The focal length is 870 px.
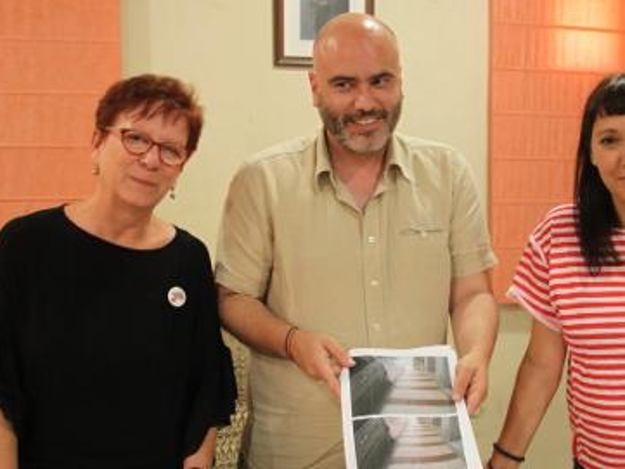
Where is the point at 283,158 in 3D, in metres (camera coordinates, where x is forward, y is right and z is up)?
(1.94, -0.06, 0.17)

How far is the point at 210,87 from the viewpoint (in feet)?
11.1

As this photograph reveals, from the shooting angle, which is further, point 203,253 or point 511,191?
point 511,191

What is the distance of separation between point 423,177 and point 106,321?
0.77 m

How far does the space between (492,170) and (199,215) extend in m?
1.21

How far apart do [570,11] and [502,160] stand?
0.69m

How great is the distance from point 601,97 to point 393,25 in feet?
6.50

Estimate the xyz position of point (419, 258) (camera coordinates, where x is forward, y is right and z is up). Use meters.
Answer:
(1.90, 0.24, -0.05)

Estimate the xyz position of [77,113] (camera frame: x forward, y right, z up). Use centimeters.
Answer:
(320, -83, 43)

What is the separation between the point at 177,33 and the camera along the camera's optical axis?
11.0 ft

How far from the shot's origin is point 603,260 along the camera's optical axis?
158 centimetres

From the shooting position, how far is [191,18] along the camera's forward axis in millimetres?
3340

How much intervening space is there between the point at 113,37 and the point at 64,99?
0.28 metres

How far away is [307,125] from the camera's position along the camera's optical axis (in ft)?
11.3

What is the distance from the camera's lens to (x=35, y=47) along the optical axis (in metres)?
3.16

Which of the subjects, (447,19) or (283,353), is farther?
(447,19)

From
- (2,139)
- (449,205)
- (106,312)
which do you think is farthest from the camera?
(2,139)

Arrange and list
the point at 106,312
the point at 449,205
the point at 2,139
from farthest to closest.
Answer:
the point at 2,139, the point at 449,205, the point at 106,312

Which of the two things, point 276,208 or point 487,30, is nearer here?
point 276,208

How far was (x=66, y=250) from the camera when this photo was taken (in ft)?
5.40

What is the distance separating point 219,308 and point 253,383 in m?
0.21

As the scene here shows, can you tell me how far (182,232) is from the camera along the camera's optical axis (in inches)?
70.3

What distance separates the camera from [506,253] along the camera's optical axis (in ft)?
11.8
